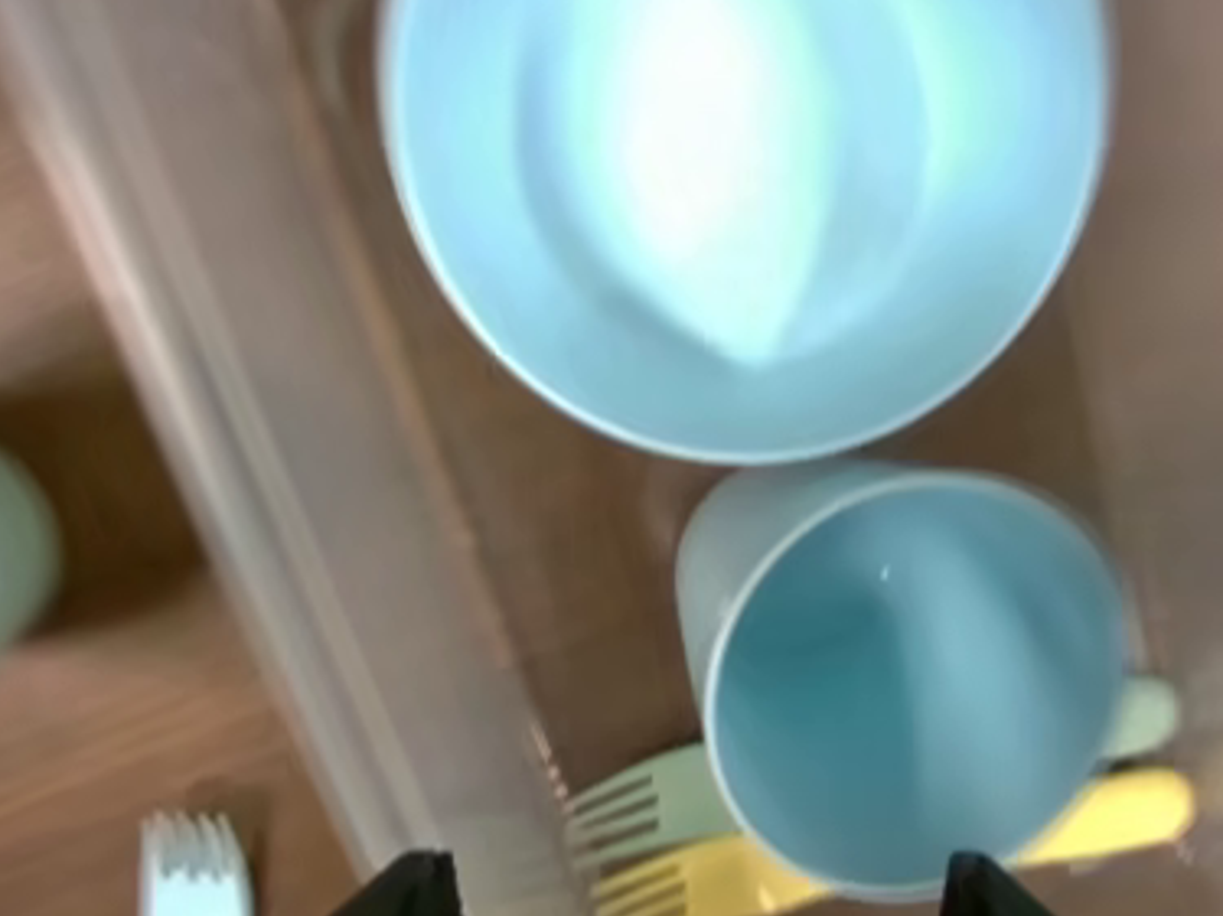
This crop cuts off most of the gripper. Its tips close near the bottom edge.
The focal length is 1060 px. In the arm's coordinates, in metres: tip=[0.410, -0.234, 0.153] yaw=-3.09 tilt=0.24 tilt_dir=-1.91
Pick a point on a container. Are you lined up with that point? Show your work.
Container: pixel (220, 363)
Spot straight below the gripper: (638, 510)
Error right in the image ≈ -0.094 m
Error up in the image ≈ 0.036 m
Image right, in the arm's axes = (cos(yaw), sin(yaw)) = (cos(-3.09), sin(-3.09)) = (-0.999, -0.052)
Image up, in the arm's axes = (-sin(yaw), cos(yaw)) = (0.052, -0.999)
Move = error right × image right + error up × image up = -0.094 × (-0.999, -0.052) + 0.036 × (0.052, -0.999) = (0.096, -0.031) m
Goal = tip + move = (0.410, -0.234) + (0.096, -0.031) = (0.506, -0.265) m
Distance to move = √(0.096² + (-0.031)²) = 0.101 m
Lined up (within 0.02 m)? 0.101 ≥ 0.02, so no
